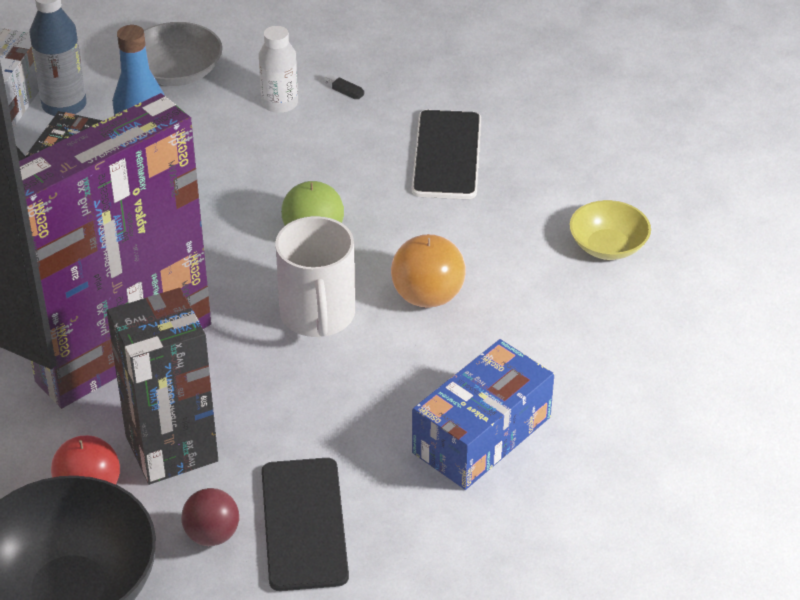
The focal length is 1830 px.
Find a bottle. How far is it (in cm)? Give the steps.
Location: (57, 59)
Opposite edges: (34, 60), (79, 53)
Size in the image = √((79 - 34)² + (60 - 53)²) = 46 px
Actual size ≈ 5.4 cm
Depth = focal length · actual size / size in the image = 1830 · 5.4 / 46 = 214.8 cm
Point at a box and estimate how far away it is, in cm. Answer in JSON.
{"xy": [164, 384], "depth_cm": 176.9}
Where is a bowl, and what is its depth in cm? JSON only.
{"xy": [181, 52], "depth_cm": 237.4}
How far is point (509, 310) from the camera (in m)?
2.039
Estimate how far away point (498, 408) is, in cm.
184.0
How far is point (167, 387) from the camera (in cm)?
177.4
